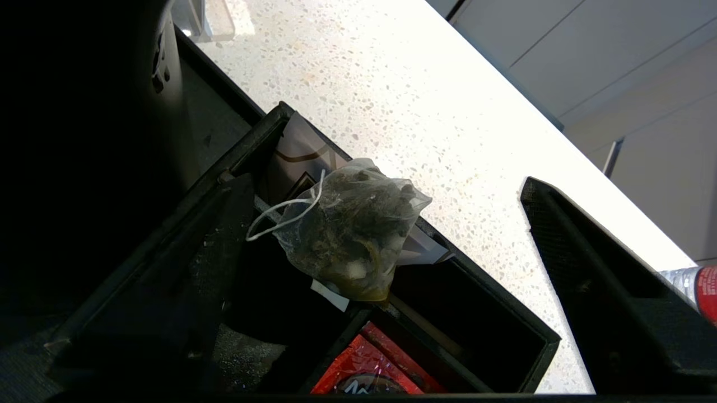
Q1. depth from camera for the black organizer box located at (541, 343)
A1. Around 166 millimetres

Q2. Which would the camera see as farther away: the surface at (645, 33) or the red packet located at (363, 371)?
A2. The surface at (645, 33)

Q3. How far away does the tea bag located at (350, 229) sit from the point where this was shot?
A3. Around 126 millimetres

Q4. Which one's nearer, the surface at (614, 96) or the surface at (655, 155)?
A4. The surface at (655, 155)

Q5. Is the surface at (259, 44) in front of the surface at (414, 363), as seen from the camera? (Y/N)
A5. N

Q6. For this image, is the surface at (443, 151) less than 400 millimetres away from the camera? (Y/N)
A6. Y

